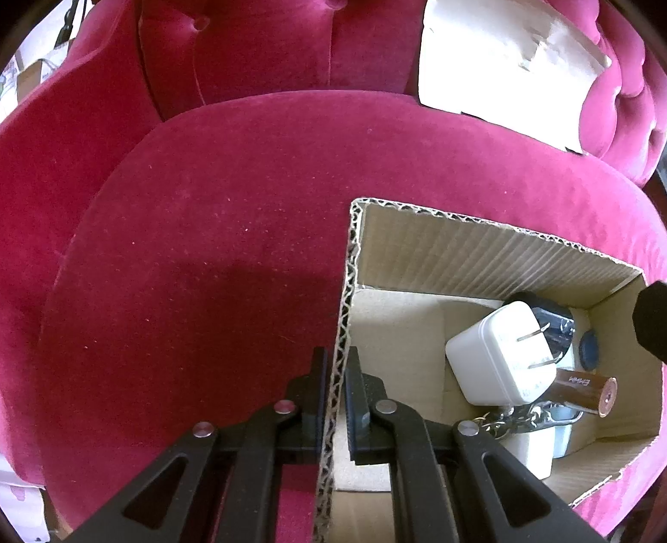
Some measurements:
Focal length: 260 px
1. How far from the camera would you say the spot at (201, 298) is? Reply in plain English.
The camera is 17.9 centimetres from the spot at (201, 298).
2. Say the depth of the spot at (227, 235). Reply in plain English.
Roughly 20.2 centimetres from the viewpoint.
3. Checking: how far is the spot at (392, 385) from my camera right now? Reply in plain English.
It's about 14.0 centimetres away.
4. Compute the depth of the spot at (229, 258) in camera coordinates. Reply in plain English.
About 19.2 centimetres.
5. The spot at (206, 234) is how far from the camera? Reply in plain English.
Depth: 20.3 centimetres.
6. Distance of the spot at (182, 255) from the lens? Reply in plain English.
It's roughly 19.7 centimetres from the lens.
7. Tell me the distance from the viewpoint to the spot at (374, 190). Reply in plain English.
I'd say 21.7 centimetres.
